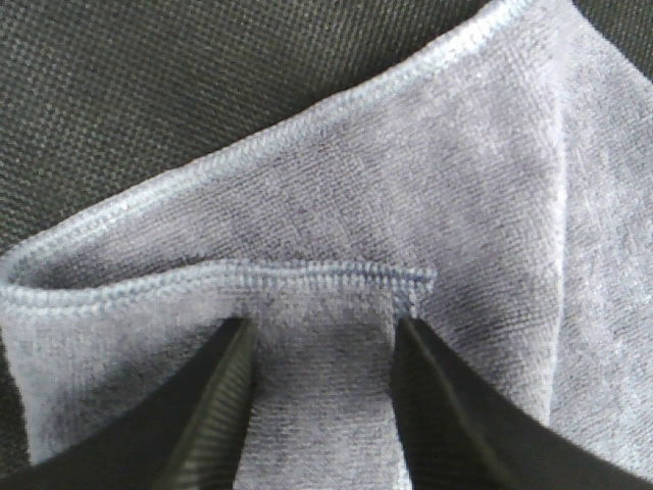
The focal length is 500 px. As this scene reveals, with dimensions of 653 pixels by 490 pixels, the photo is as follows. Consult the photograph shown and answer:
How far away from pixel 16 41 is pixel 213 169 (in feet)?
0.173

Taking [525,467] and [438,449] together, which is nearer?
[525,467]

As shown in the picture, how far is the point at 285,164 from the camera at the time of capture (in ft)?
0.409

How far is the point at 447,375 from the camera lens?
9.0 cm

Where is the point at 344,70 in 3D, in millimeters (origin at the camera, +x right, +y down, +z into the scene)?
(5, -39, 130)

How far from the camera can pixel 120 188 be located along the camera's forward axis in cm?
12.0

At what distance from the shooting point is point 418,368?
9.7cm

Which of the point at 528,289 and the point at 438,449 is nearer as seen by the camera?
the point at 438,449

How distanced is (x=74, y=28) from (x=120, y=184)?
3.8cm

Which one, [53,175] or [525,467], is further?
[53,175]

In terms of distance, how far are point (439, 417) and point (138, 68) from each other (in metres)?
0.101

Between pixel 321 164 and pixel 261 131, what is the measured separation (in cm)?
1.7

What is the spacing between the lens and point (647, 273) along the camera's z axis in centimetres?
13.9

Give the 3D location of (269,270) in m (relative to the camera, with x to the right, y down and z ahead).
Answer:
(-0.013, 0.012, 0.122)

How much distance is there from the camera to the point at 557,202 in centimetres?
12.1

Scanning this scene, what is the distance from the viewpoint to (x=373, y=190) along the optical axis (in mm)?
127

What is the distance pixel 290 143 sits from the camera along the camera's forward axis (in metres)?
0.125

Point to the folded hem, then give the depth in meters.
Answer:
(306, 274), 0.124 meters
